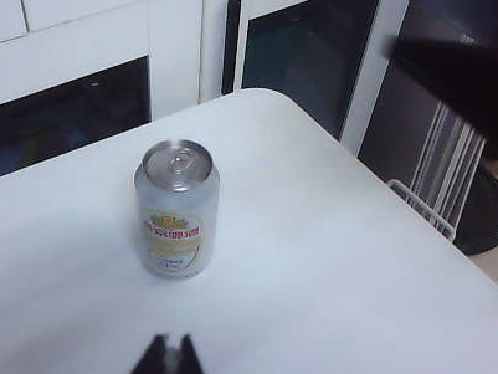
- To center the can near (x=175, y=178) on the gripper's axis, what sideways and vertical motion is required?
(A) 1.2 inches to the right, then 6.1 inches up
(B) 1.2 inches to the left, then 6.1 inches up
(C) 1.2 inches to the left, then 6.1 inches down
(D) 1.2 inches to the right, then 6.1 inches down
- C
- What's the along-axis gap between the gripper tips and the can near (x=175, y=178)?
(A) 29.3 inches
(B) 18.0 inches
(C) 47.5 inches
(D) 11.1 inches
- D
